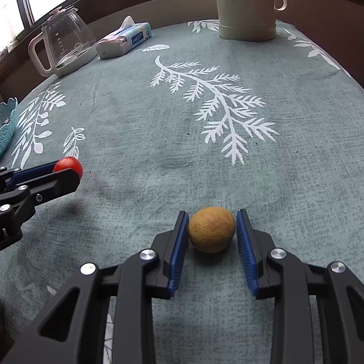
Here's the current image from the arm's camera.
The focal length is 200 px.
Q: Do you know how wide the yellow-brown fruit @ [212, 228] is?
A: I'd estimate 0.026 m.
Q: Quick one: the yellow-brown fruit @ [212, 228] or the tissue pack @ [126, 38], which is farther out from the camera?
A: The tissue pack is further.
Q: Could you work out the distance between the yellow-brown fruit @ [212, 228] and the tissue pack @ [126, 38]?
A: Roughly 0.468 m.
